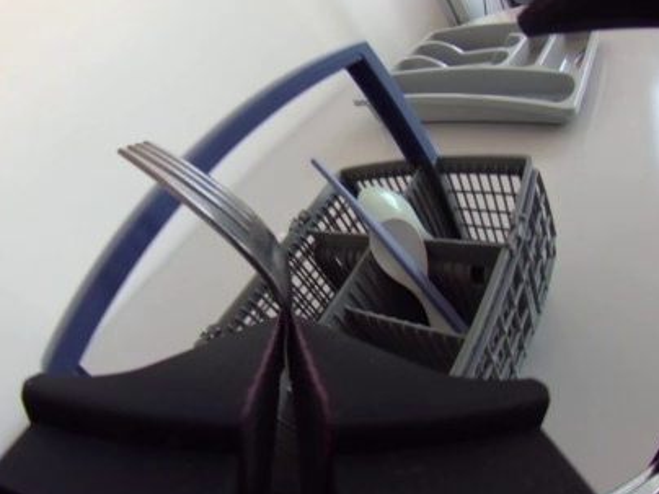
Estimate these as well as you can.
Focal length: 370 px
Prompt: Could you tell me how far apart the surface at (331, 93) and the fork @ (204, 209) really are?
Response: Roughly 0.86 meters.

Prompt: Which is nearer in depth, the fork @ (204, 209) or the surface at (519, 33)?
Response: The fork @ (204, 209).

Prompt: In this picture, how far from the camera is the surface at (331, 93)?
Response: Roughly 0.86 meters.

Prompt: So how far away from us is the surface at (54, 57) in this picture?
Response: Roughly 0.46 meters.

